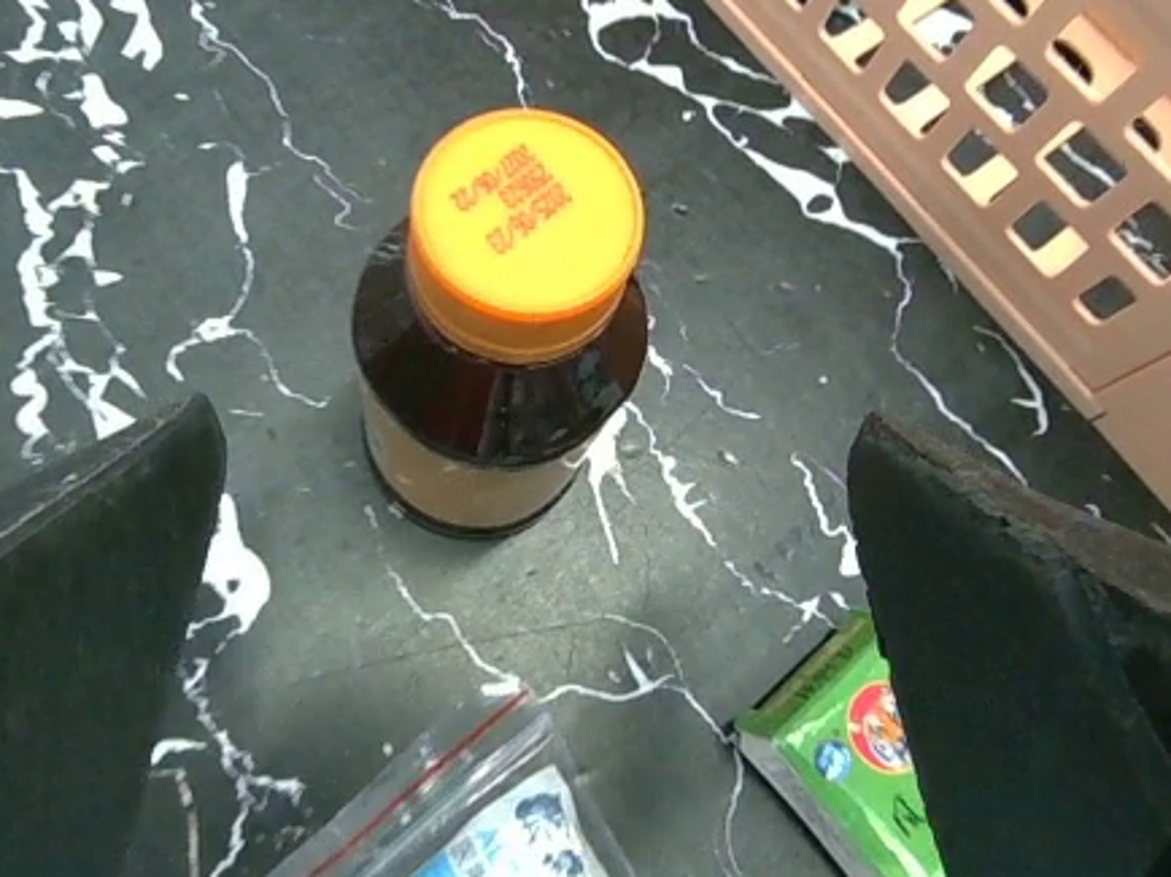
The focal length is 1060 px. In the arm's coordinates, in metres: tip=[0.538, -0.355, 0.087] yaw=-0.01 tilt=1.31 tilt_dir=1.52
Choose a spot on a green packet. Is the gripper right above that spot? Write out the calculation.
Green packet: at (821, 738)
Spot straight below the gripper: (527, 444)
Gap right in the picture ≈ 0.057 m
Gap up in the picture ≈ -0.036 m
Picture right, in the arm's axes = (cos(yaw), sin(yaw)) = (cos(-0.01), sin(-0.01)) = (1.000, -0.010)
Picture up, in the arm's axes = (-sin(yaw), cos(yaw)) = (0.010, 1.000)
Move = gap right × picture right + gap up × picture up = 0.057 × (1.000, -0.010) + (-0.036) × (0.010, 1.000) = (0.057, -0.037) m
Target = tip + move = (0.538, -0.355) + (0.057, -0.037) = (0.595, -0.392) m
Distance to move = √(0.057² + (-0.037)²) = 0.068 m
Lined up (within 0.02 m)? 0.068 ≥ 0.02, so no
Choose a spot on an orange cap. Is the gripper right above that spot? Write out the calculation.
Orange cap: at (527, 206)
Spot straight below the gripper: (527, 444)
Gap right in the picture ≈ -0.005 m
Gap up in the picture ≈ 0.019 m
Picture right, in the arm's axes = (cos(yaw), sin(yaw)) = (cos(-0.01), sin(-0.01)) = (1.000, -0.010)
Picture up, in the arm's axes = (-sin(yaw), cos(yaw)) = (0.010, 1.000)
Move = gap right × picture right + gap up × picture up = -0.005 × (1.000, -0.010) + 0.019 × (0.010, 1.000) = (-0.005, 0.019) m
Target = tip + move = (0.538, -0.355) + (-0.005, 0.019) = (0.533, -0.336) m
Distance to move = √((-0.005)² + 0.019²) = 0.01965 m
Lined up (within 0.02 m)? 0.01965 < 0.02, so yes
